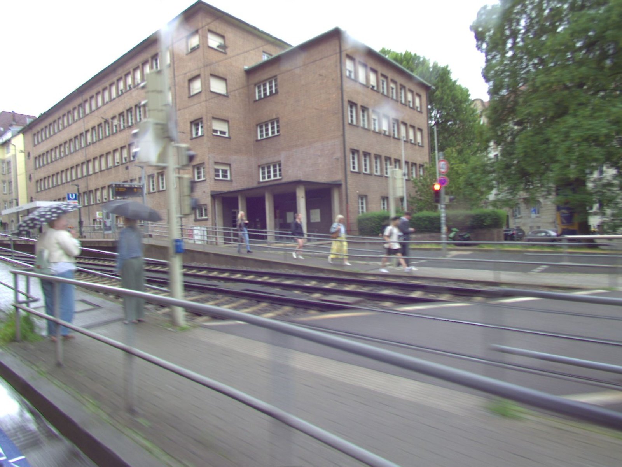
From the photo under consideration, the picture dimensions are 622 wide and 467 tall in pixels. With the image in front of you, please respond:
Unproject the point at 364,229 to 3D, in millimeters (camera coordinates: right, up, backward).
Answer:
(3588, 269, -26424)

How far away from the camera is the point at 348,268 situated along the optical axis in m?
12.6

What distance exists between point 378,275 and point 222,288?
4.39m

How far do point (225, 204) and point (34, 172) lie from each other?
42.8 m

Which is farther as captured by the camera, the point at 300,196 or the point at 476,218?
the point at 476,218

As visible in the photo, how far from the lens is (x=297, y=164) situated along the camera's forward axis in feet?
97.5

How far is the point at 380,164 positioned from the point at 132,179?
23421 mm

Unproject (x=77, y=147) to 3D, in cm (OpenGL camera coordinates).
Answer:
(-2849, 1018, -4590)

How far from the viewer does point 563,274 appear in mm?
10033

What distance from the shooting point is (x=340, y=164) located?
2732 centimetres

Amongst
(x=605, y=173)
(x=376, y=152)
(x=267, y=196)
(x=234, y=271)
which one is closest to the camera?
(x=234, y=271)

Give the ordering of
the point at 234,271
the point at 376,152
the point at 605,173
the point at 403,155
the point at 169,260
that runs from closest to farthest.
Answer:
1. the point at 169,260
2. the point at 234,271
3. the point at 605,173
4. the point at 376,152
5. the point at 403,155

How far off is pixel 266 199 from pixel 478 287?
954 inches

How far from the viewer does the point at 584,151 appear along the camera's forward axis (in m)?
15.3

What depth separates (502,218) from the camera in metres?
28.8

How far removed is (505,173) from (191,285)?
16118 millimetres

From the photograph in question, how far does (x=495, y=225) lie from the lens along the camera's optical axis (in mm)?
28256

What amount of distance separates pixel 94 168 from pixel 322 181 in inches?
1153

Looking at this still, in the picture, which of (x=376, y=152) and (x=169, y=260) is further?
(x=376, y=152)

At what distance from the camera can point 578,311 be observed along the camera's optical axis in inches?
241

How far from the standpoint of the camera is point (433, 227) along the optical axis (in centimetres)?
2557

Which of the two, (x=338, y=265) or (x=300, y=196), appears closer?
(x=338, y=265)

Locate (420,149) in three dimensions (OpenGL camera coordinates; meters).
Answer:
(10.55, 7.90, -38.01)
